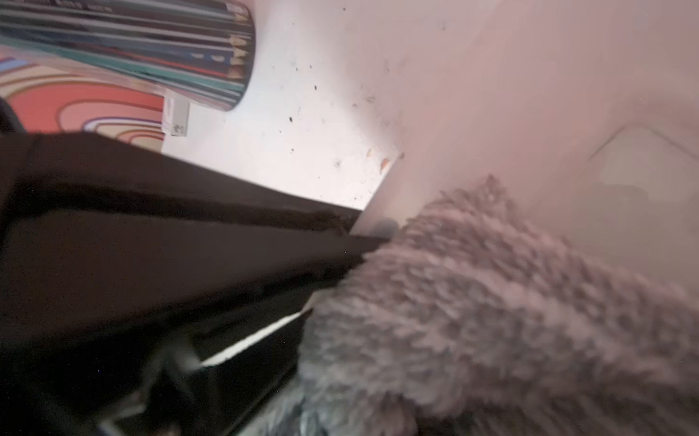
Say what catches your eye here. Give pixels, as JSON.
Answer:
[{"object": "grey striped cloth", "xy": [526, 323]}]

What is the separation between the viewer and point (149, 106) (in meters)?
0.44

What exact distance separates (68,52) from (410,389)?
264mm

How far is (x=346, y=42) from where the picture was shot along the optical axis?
18.7cm

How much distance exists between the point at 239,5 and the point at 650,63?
27.8 cm

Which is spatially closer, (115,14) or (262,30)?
(115,14)

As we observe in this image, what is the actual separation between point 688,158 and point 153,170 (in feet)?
0.44

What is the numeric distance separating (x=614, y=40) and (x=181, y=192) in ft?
0.42

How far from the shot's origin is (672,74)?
0.279ft

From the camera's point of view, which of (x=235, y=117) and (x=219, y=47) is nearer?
(x=219, y=47)

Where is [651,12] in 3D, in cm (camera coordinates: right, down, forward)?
(9.0, -5.7, 8.9)

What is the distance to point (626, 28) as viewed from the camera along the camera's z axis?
3.66 inches

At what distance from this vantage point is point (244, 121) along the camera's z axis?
0.28 metres

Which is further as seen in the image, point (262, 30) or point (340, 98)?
point (262, 30)

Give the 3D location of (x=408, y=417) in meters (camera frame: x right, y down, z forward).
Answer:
(0.014, 0.043, 0.072)

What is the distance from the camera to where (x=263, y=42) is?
25.7 centimetres

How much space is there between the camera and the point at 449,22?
5.46 inches

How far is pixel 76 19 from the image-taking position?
7.95 inches
